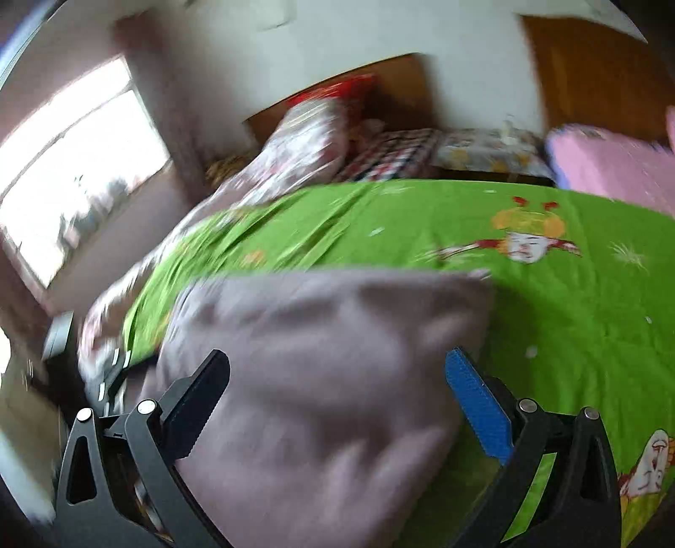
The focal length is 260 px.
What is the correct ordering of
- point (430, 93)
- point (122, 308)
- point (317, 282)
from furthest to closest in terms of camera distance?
point (430, 93), point (122, 308), point (317, 282)

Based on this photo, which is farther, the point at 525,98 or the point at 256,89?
the point at 256,89

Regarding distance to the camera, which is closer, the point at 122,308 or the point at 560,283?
the point at 560,283

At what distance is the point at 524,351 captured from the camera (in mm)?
147

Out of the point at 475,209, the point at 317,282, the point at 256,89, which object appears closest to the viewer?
the point at 317,282

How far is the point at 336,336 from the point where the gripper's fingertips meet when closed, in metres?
0.028

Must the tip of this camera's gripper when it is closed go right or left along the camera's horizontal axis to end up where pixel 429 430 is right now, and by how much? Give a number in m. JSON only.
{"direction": "right", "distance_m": 0.045}

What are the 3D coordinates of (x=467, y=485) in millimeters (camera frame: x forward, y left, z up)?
(99, -74, -117)

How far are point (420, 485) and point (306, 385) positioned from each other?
8.5 centimetres

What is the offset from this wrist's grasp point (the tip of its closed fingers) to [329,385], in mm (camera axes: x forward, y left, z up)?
(7, 5, -22)

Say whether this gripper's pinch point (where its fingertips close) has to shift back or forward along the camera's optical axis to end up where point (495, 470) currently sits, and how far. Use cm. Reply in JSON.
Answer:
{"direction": "back", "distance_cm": 3.1}

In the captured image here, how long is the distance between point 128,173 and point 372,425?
97.55 inches

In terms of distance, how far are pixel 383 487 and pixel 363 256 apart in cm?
24.3

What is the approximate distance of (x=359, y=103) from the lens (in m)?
1.147

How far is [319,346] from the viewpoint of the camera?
0.511ft

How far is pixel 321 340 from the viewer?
158 mm

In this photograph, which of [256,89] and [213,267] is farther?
[256,89]

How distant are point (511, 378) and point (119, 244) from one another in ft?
7.537

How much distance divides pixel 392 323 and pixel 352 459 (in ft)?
0.267

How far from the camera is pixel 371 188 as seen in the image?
425 millimetres

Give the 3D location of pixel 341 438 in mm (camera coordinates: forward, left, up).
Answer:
(118, -3, -83)

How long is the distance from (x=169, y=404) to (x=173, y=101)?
2587 millimetres

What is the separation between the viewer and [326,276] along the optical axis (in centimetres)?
19.6

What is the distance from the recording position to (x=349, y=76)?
3.777 feet

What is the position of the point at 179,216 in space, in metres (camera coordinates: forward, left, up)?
(1.869, 1.334, 0.540)

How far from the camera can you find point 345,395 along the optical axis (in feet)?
0.426

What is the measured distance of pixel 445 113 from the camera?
3.652 feet
